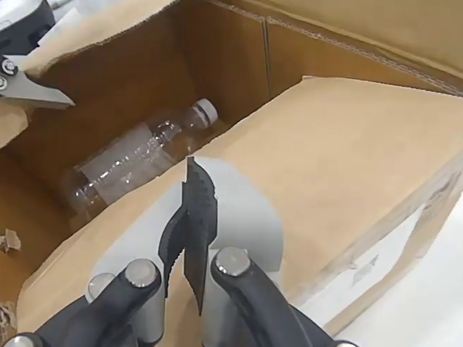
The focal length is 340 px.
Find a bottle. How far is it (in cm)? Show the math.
Location: (162, 141)
Edge pixels: (67, 202), (214, 107)
Apparent size = √((214 − 67)² + (202 − 107)²) = 175 px
True size ≈ 17.9 cm
Depth = focal length × true size / apparent size = 340 × 17.9 / 175 = 34.8 cm
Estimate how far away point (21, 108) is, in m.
0.237
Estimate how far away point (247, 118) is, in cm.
21.8
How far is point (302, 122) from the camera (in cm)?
18.4
